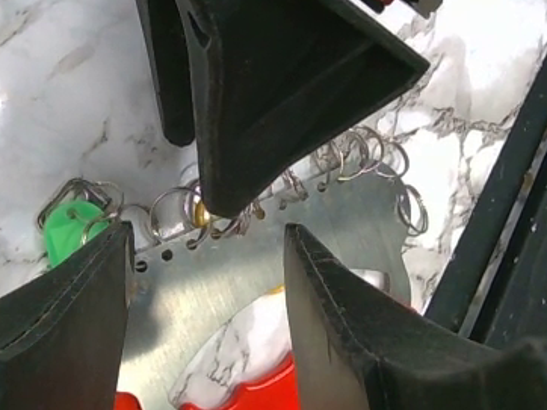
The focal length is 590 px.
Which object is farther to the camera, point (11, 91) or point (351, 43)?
point (11, 91)

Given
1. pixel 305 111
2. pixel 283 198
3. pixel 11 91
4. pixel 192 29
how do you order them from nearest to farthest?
pixel 192 29 < pixel 305 111 < pixel 11 91 < pixel 283 198

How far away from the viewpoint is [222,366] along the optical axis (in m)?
0.222

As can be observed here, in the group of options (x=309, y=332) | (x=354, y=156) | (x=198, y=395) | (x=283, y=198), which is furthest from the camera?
(x=354, y=156)

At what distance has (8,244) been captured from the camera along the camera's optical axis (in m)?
0.189

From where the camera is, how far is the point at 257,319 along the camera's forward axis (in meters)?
0.231

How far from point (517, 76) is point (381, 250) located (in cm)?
13.3

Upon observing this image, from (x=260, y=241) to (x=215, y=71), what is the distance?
10.5 centimetres

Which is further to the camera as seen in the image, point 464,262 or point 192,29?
point 464,262

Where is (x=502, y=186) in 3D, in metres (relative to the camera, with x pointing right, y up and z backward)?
(0.115, 0.010, -0.307)

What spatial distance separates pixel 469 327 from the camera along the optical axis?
291 mm

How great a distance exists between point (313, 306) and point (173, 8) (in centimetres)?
11.3

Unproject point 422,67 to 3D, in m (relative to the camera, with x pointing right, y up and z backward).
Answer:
(0.039, 0.037, -0.158)

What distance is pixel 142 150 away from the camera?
0.214 m

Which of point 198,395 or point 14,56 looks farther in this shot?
point 198,395

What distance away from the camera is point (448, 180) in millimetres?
286

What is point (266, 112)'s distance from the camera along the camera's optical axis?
0.538ft

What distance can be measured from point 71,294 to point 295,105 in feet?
0.296

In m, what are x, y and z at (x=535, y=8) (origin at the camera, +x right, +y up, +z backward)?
(0.146, 0.110, -0.331)

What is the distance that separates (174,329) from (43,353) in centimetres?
14.0

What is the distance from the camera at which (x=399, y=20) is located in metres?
0.281

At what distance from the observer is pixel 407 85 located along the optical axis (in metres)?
0.161
